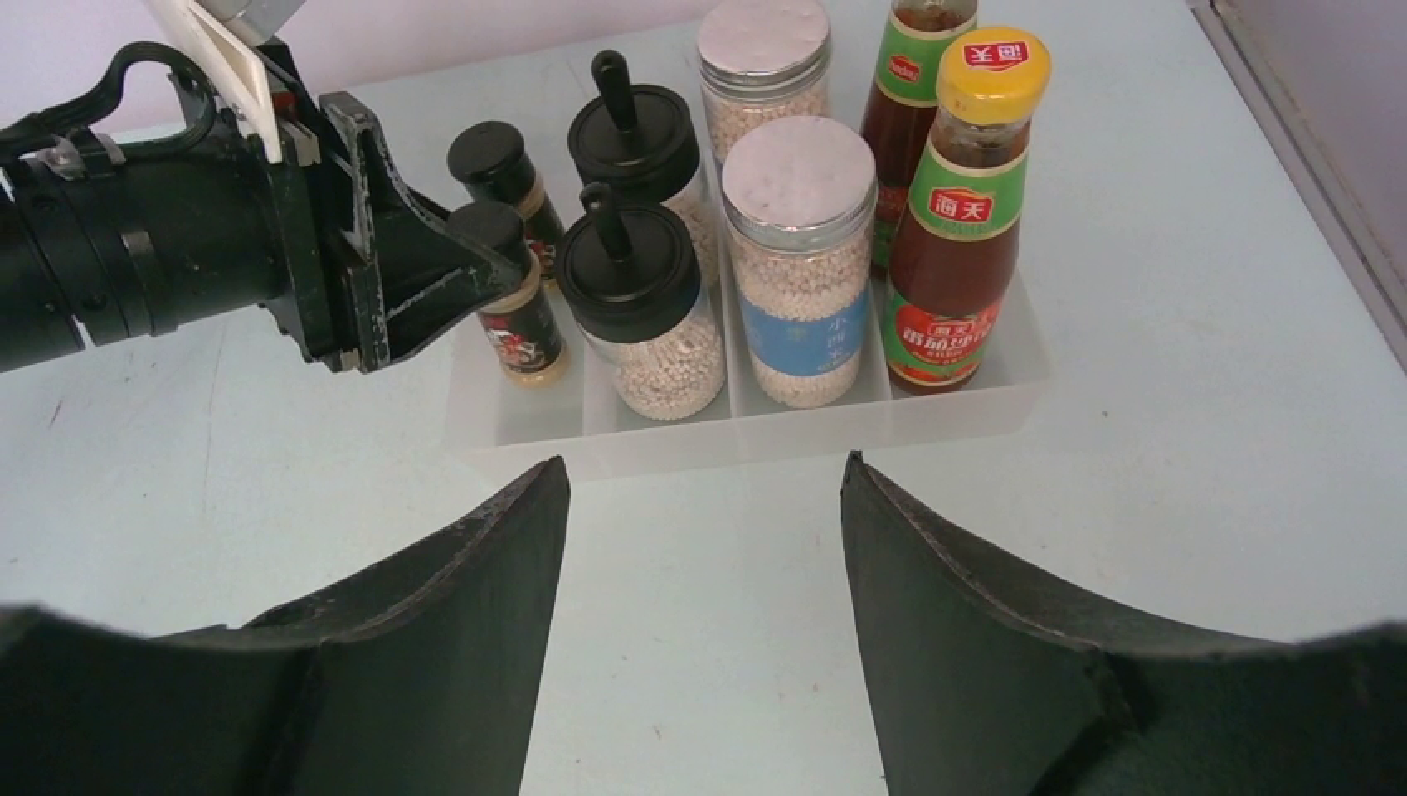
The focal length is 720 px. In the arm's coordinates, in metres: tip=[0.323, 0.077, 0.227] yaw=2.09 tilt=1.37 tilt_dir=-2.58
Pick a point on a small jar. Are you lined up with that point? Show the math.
Small jar: at (798, 169)
Going straight down, the gripper lands at: (785, 641)
Offset right in the picture ≈ 0.024 m
Offset up in the picture ≈ 0.143 m
Picture right, in the arm's axes = (cos(yaw), sin(yaw)) = (cos(2.09), sin(2.09)) = (-0.496, 0.868)
Picture up, in the arm's axes = (-sin(yaw), cos(yaw)) = (-0.868, -0.496)
Move = offset right · picture right + offset up · picture up = 0.024 · (-0.496, 0.868) + 0.143 · (-0.868, -0.496) = (-0.136, -0.050) m
Target = tip + move = (0.323, 0.077) + (-0.136, -0.050) = (0.187, 0.027) m
Distance to move = √((-0.136)² + (-0.050)²) = 0.145 m
Lined up (within 0.02 m)? 0.145 ≥ 0.02, so no
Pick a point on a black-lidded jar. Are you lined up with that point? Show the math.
Black-lidded jar: at (490, 165)
Going straight down, the gripper lands at: (785, 641)
Offset right in the picture ≈ -0.127 m
Offset up in the picture ≈ 0.211 m
Picture right, in the arm's axes = (cos(yaw), sin(yaw)) = (cos(2.09), sin(2.09)) = (-0.496, 0.868)
Picture up, in the arm's axes = (-sin(yaw), cos(yaw)) = (-0.868, -0.496)
Move = offset right · picture right + offset up · picture up = -0.127 · (-0.496, 0.868) + 0.211 · (-0.868, -0.496) = (-0.120, -0.215) m
Target = tip + move = (0.323, 0.077) + (-0.120, -0.215) = (0.203, -0.138) m
Distance to move = √((-0.120)² + (-0.215)²) = 0.246 m
Lined up (within 0.02 m)? 0.246 ≥ 0.02, so no
